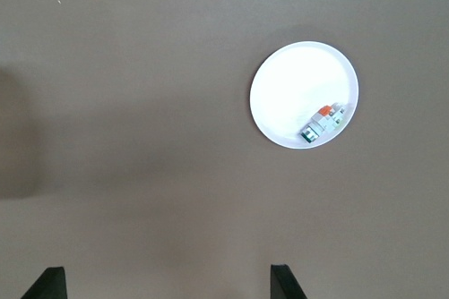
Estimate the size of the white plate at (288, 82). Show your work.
True size ≈ 18.6 cm
Opposite edges: (249, 95), (358, 95)
Size in pixels = 358 - 249 = 109 px
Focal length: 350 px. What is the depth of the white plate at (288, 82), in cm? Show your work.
Distance = focal length × true size / size in pixels = 350 × 18.6 / 109 = 59.7 cm
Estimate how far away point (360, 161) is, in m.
0.636
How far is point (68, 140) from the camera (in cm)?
63.8
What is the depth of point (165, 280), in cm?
71.5
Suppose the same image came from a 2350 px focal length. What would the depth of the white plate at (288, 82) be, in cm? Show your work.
Distance = focal length × true size / size in pixels = 2350 × 18.6 / 109 = 401.0 cm
